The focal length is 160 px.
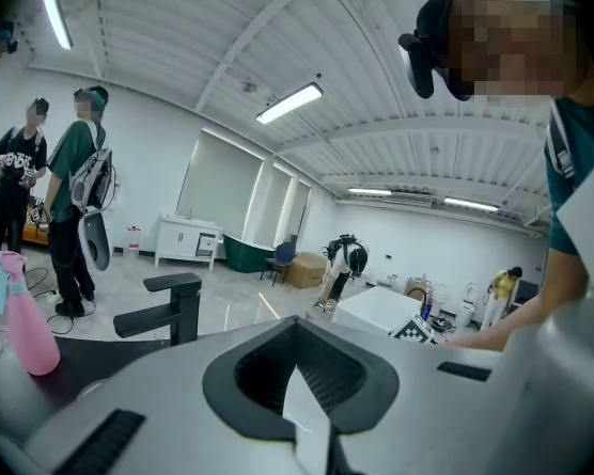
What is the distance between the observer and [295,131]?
2704 mm

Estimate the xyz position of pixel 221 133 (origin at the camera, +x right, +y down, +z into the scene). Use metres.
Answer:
(-1.493, -2.053, 2.697)

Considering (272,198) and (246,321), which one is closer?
(246,321)

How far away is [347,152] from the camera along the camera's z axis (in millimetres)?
2905

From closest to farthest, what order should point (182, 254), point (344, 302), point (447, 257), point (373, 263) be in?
point (344, 302) < point (182, 254) < point (447, 257) < point (373, 263)

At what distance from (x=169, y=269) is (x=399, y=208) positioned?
5.15 metres

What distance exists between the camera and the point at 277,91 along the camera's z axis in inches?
68.09

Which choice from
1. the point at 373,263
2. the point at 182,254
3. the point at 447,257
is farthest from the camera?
the point at 373,263

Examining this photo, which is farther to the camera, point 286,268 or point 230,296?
point 286,268

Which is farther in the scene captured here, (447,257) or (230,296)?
(447,257)

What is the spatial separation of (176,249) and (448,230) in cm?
583.1

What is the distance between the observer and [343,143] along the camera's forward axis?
2.65 meters

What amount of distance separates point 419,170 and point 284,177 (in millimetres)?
3149

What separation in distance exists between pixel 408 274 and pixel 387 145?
333.7 cm

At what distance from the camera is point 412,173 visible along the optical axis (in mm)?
2793

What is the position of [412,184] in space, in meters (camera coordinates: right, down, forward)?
(2.403, -1.112, 2.823)

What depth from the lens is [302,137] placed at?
2823 mm

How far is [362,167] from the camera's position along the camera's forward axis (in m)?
3.33

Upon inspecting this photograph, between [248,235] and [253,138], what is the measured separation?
212.0 centimetres

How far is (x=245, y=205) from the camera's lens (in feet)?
11.66

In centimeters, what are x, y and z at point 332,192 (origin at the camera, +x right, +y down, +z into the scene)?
(111.1, -140.0, 483.5)

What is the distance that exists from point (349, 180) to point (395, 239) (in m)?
2.09

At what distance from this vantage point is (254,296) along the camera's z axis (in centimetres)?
219.6
